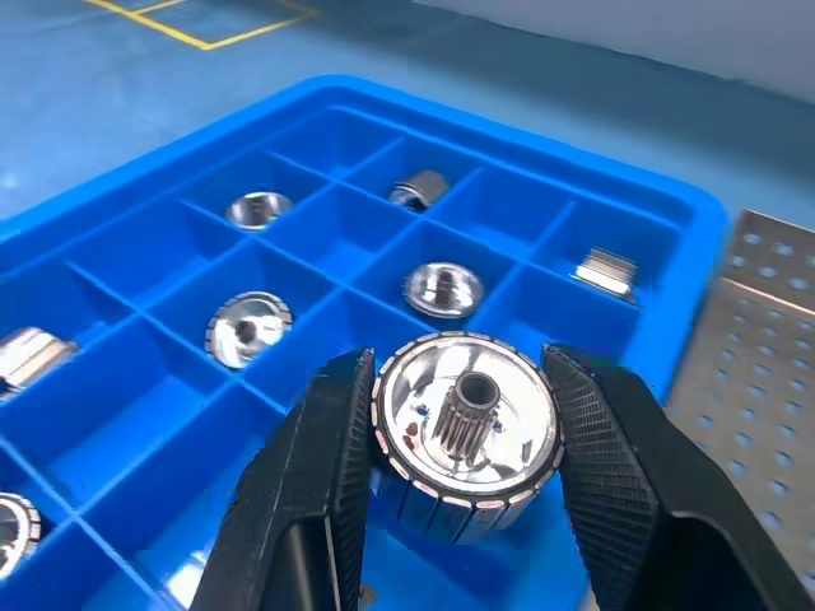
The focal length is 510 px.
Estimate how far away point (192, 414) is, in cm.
15.4
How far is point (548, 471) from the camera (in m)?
0.082
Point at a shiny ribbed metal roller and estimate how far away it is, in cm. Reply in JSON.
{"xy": [465, 419], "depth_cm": 8.2}
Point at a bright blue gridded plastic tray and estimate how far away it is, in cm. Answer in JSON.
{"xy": [131, 444], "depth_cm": 18.7}
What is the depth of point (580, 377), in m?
0.084
